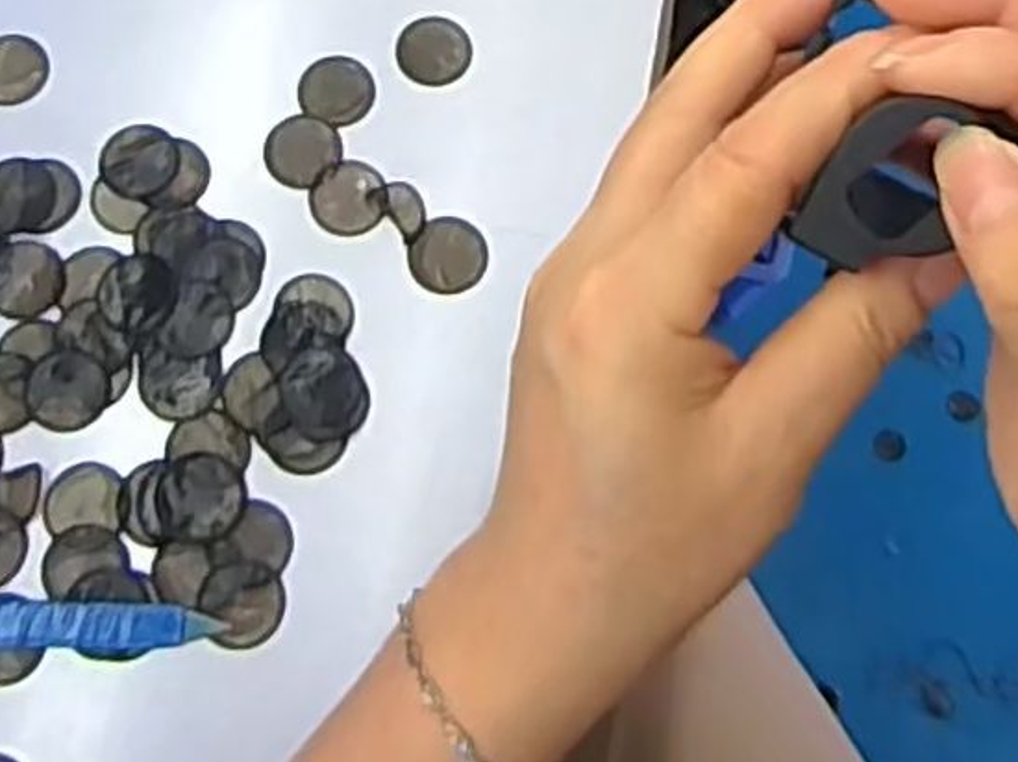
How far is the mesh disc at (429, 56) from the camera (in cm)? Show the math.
Edge pixels: (394, 51), (473, 51)
Physical span ≈ 2.9 cm
Span in pixels = 473 - 394 = 79 px
Focal length ≈ 1290 px
Depth = focal length * physical span / span in pixels = 1290 * 2.9 / 79 = 47.4 cm
